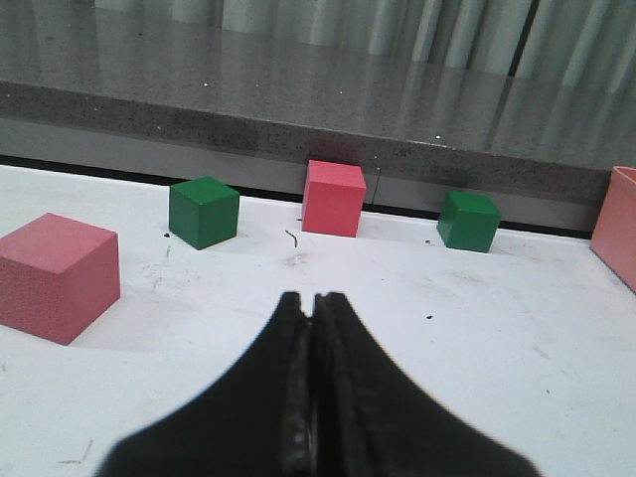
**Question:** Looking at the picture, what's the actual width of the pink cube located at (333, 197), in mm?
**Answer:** Roughly 63 mm.

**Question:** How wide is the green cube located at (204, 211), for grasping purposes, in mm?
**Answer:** 64 mm wide.

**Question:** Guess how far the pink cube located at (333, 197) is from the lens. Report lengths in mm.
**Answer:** Somewhere near 503 mm.

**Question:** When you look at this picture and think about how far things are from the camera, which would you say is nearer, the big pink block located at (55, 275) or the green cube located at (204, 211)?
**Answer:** I'd say the big pink block.

